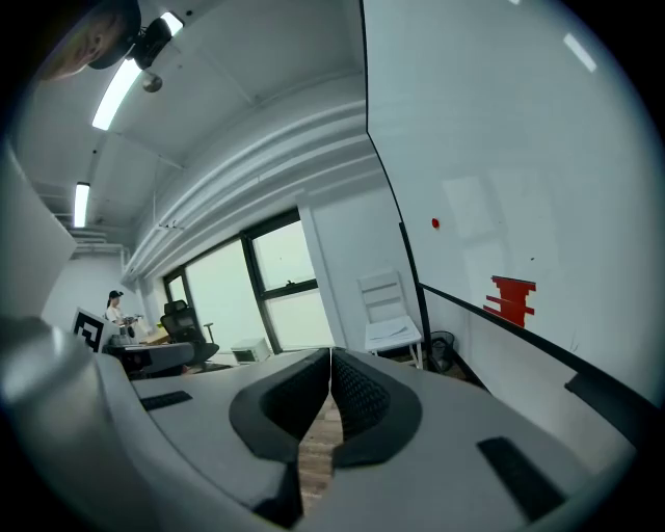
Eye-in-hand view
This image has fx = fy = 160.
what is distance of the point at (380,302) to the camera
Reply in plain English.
The point at (380,302) has a depth from the camera of 134.4cm.
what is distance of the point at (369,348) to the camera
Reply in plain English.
The point at (369,348) has a depth from the camera of 98.9cm.
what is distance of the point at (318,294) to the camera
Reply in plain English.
The point at (318,294) has a depth from the camera of 175.0cm.
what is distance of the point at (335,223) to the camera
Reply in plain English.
The point at (335,223) has a depth from the camera of 140.6cm.
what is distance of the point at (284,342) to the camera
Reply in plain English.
The point at (284,342) has a depth from the camera of 192.5cm.
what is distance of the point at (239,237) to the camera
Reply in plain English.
The point at (239,237) has a depth from the camera of 192.8cm.
